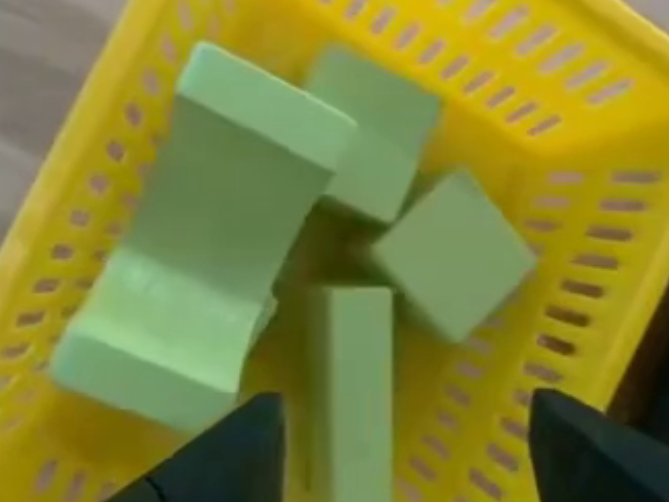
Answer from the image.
The approach depth from the fingertips to the yellow basket seen at (649, 73) is about 53 mm.
To line up with the yellow basket seen at (649, 73), the gripper must shift right.
